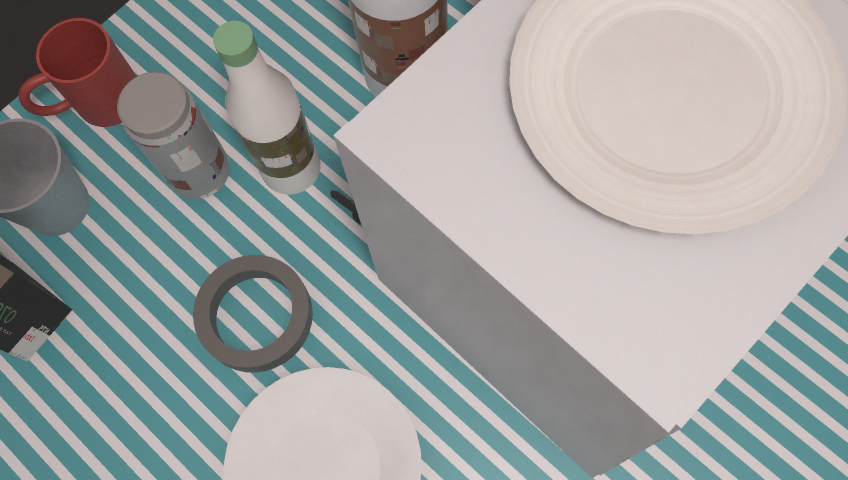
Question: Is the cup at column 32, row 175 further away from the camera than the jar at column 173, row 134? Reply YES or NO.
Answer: YES.

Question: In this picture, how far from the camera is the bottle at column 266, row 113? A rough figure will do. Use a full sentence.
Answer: The bottle at column 266, row 113 is at a depth of 719 mm.

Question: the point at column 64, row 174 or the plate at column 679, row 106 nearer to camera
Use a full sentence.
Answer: Depth-wise, of the point at column 64, row 174 and the plate at column 679, row 106, the nearer is the plate at column 679, row 106.

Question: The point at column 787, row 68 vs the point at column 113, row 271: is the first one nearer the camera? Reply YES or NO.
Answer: YES.

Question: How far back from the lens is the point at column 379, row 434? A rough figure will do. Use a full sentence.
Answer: From where the picture was taken, the point at column 379, row 434 is about 771 mm away.

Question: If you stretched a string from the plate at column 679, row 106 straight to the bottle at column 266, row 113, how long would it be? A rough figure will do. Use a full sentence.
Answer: A string stretched from the plate at column 679, row 106 to the bottle at column 266, row 113 would measure 340 mm.

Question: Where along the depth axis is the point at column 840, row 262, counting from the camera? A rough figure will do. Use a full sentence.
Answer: From where the picture was taken, the point at column 840, row 262 is about 813 mm away.

